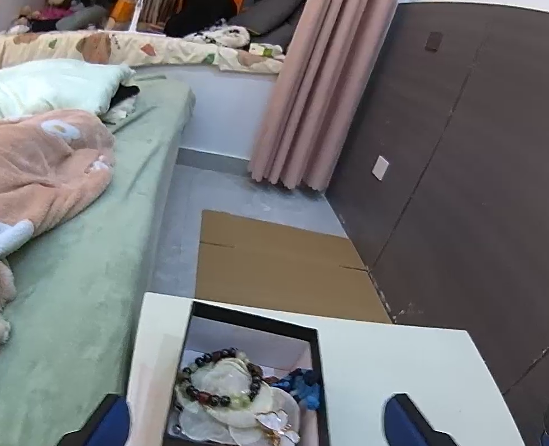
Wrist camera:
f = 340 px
Q: farther from camera: the bed at 74,304 than the dark wall panel at 531,164?
A) Yes B) No
A: B) No
Q: farther from camera: the spot at 218,170 than the spot at 47,117?
A) Yes B) No
A: A) Yes
Q: farther from camera: the spot at 364,154 than the spot at 376,382?
A) No B) Yes
A: B) Yes
Q: farther from camera: the spot at 192,395 than the spot at 248,298?
A) Yes B) No
A: B) No
Q: Compute the norm of the vector from the spot at 376,382 to the bed at 74,304.
A) 30.8 centimetres B) 64.8 centimetres C) 14.6 centimetres
A: A) 30.8 centimetres
Q: Tell me if the spot at 126,213 is nearer to the camera than 62 centimetres.
A) No B) Yes
A: B) Yes
Q: Measure the dark wall panel at 531,164 to the spot at 218,170, straight line.
A) 90.7 centimetres B) 225.8 centimetres C) 356.4 centimetres D) 143.1 centimetres
A: D) 143.1 centimetres
Q: Using depth, how far is the spot at 364,154 from the spot at 248,298?
A) 45.4 centimetres B) 92.5 centimetres C) 22.3 centimetres D) 10.9 centimetres
A: B) 92.5 centimetres
